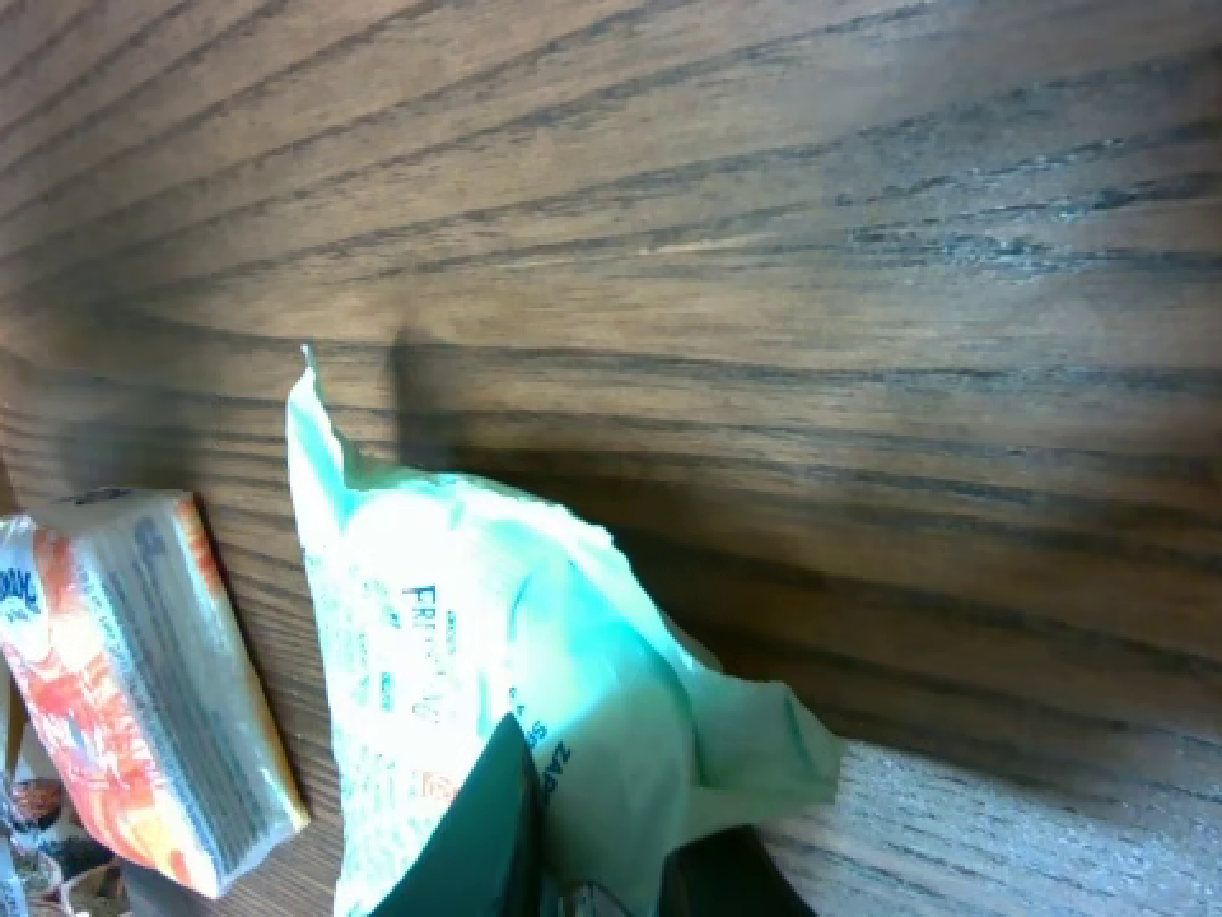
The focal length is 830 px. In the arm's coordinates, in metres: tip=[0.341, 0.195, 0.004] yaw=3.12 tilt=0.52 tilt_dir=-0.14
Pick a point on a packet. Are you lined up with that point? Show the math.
Packet: pixel (95, 564)
Where the gripper would land: (667, 688)
Offset right in the picture: about -0.099 m
Offset up in the picture: about -0.002 m
Picture right, in the arm's axes = (cos(yaw), sin(yaw)) = (cos(3.12), sin(3.12)) = (-1.000, 0.022)
Picture up, in the arm's axes = (-sin(yaw), cos(yaw)) = (-0.022, -1.000)
Move = offset right * picture right + offset up * picture up = -0.099 * (-1.000, 0.022) + (-0.002) * (-0.022, -1.000) = (0.099, 0.000) m
Target = tip + move = (0.341, 0.195) + (0.099, 0.000) = (0.440, 0.195) m
Distance to move = sqrt(0.099^2 + 0.000^2) = 0.099 m
Lined up (within 0.02 m)? 0.099 >= 0.02, so no
